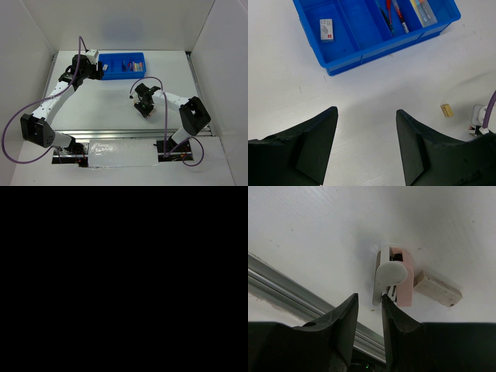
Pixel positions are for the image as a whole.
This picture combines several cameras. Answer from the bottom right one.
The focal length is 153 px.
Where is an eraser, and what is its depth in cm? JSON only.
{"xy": [438, 288], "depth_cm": 15.3}
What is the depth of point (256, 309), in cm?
22.0
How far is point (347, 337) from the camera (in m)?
0.092
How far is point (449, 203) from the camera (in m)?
0.109
